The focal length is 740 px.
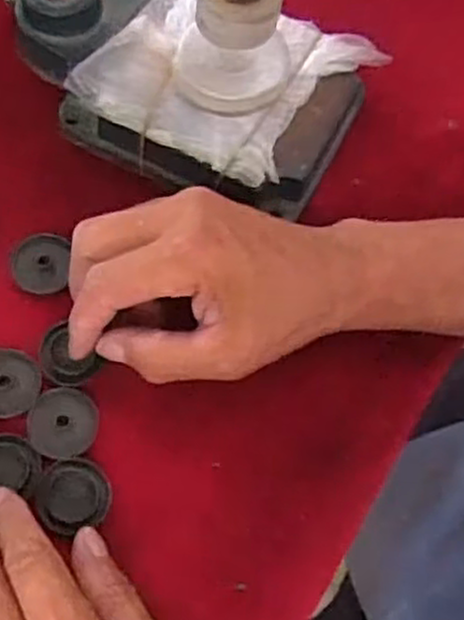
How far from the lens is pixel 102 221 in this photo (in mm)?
329

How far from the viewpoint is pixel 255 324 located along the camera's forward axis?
1.067ft

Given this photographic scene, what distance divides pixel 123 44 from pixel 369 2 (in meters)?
0.181

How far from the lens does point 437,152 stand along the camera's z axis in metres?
0.434

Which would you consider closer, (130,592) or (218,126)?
(130,592)

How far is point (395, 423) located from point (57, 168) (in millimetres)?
220

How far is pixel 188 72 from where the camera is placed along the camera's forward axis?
1.223 ft

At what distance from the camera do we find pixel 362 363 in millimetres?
373

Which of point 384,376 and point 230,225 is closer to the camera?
point 230,225

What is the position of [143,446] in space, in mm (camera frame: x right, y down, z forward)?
(-42, 63, 348)

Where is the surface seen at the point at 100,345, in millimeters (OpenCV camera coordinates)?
(-61, 16, 337)

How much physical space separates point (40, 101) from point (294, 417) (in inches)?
9.01

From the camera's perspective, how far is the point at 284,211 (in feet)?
1.308

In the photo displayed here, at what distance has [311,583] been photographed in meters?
0.340

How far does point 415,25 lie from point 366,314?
23.1 cm

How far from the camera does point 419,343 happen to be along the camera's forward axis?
378 mm

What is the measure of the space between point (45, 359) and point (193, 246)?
0.105 metres

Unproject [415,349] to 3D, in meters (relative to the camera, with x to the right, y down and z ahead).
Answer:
(0.089, 0.019, 0.378)

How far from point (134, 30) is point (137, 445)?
21.4cm

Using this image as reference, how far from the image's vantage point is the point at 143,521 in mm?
338

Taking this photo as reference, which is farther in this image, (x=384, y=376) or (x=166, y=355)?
(x=384, y=376)
